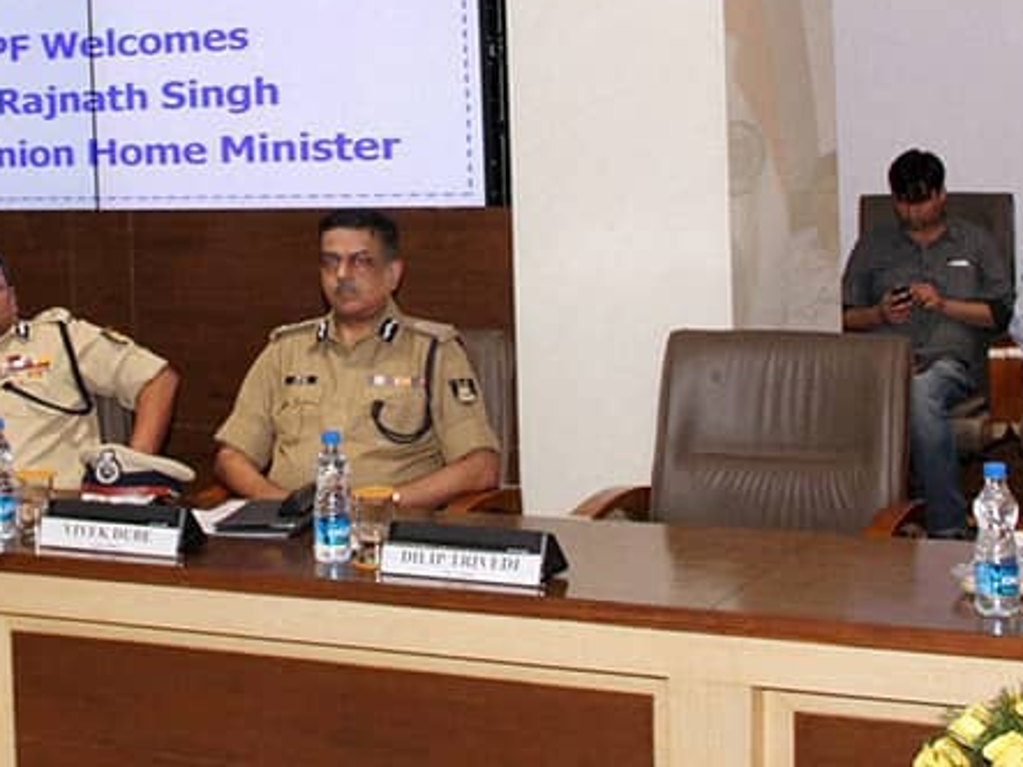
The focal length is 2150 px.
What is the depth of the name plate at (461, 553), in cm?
320.5
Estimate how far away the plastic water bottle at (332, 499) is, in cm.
341.8
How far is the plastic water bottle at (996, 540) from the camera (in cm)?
293.8
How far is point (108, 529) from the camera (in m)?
3.51
